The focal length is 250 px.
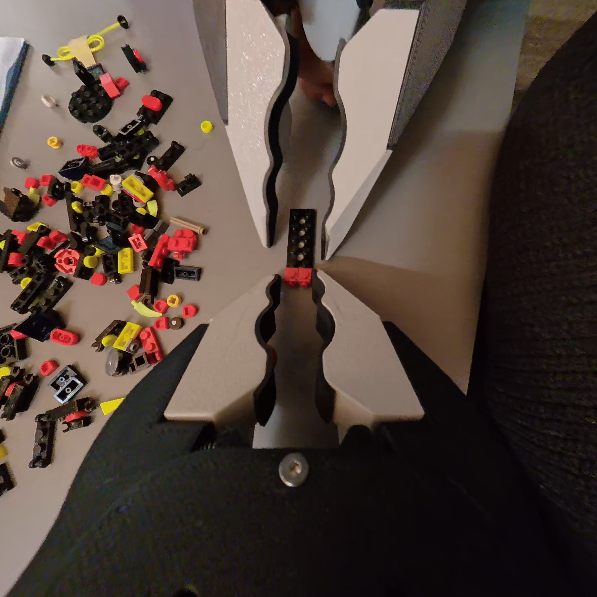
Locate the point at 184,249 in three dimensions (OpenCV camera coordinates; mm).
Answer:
(-72, -31, 157)

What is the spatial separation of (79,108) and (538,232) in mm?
304

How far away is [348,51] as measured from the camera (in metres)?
0.093

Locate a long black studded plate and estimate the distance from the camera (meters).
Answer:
[302, 239], 0.159 meters

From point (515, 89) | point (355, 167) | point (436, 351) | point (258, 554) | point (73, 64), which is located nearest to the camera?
point (258, 554)

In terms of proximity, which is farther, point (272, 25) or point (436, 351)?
point (436, 351)

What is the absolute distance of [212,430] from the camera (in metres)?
0.062

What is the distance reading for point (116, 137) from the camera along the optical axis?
0.178m

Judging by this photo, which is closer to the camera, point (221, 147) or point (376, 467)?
point (376, 467)

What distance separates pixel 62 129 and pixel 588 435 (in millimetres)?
347

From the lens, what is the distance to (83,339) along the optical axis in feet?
0.518

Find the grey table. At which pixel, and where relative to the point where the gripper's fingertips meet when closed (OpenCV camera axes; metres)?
(404,290), offset (0.063, 0.010, -0.003)

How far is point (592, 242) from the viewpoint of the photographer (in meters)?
0.093

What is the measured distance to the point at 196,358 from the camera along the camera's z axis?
7.9cm

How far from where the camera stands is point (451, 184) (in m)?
0.159

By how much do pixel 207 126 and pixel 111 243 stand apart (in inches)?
4.17

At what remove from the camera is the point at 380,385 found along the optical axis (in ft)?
0.235

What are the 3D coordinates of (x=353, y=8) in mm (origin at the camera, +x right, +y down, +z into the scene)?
(23, -120, 104)

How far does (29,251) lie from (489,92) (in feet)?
1.061

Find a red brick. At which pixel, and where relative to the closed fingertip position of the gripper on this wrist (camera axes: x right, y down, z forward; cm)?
[298,277], offset (0.0, 0.2, -0.3)
